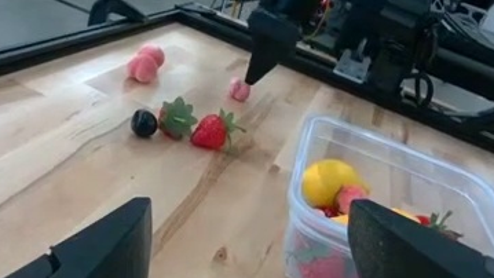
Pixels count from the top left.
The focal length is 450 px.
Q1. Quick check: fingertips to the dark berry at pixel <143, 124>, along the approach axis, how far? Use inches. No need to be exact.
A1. 12in.

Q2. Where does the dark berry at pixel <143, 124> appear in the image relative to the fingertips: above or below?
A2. Above.

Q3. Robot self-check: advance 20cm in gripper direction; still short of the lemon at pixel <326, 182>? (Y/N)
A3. Y.

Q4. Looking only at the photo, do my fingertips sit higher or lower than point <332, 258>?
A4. Higher.

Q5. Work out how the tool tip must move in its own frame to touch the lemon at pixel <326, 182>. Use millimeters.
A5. Right by 89mm, down by 111mm, forward by 255mm.

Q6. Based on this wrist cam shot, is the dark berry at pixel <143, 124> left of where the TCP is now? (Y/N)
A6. Y.

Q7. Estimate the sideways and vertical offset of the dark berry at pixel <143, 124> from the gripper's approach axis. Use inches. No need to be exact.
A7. Left by 3in, down by 3in.

